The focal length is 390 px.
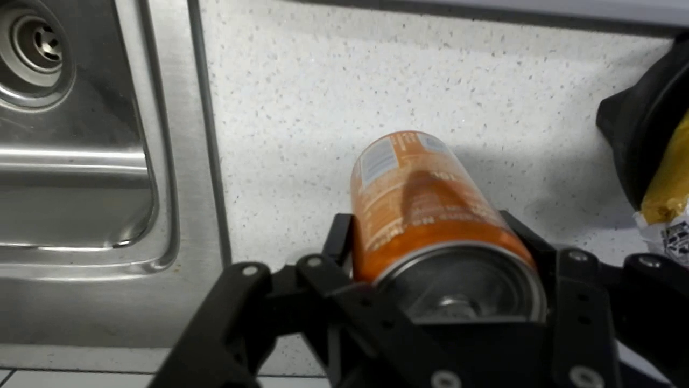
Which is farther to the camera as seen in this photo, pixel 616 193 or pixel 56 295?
pixel 56 295

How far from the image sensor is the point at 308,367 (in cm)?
35.1

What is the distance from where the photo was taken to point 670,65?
0.192m

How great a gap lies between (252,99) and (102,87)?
0.218 meters

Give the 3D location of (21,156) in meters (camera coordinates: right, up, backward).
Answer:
(-0.316, 0.032, -0.380)

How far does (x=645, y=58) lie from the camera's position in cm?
23.7

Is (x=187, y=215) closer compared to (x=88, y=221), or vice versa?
(x=187, y=215)

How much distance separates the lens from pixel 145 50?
239mm

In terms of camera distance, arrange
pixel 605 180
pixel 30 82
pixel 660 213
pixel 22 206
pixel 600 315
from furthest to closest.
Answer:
pixel 30 82 → pixel 22 206 → pixel 605 180 → pixel 660 213 → pixel 600 315

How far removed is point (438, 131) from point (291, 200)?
11.2 centimetres

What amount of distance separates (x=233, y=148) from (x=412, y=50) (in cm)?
13.2

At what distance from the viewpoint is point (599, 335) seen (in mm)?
79

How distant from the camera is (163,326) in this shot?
330mm

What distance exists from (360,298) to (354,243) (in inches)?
2.23

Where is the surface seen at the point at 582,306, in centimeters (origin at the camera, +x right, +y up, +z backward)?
(5.3, -2.6, -8.8)

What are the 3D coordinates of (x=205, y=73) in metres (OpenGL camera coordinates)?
(-0.088, 0.072, -0.244)

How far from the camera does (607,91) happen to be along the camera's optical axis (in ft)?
0.805

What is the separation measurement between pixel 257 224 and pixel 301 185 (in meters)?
0.047

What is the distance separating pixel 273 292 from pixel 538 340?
6.9cm

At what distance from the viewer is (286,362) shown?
13.80 inches

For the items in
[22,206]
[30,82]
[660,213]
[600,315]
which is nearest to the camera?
[600,315]

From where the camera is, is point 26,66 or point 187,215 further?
point 26,66

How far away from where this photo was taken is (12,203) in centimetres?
35.5
